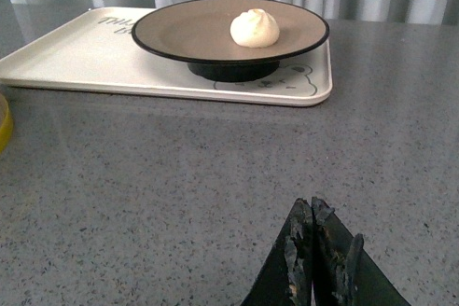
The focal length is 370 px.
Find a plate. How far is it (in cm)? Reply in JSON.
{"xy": [188, 32], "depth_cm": 47.2}
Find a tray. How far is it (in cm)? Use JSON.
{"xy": [90, 54], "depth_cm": 48.1}
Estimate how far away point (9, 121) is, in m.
0.325
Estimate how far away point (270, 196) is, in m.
0.267
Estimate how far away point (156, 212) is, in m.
0.251
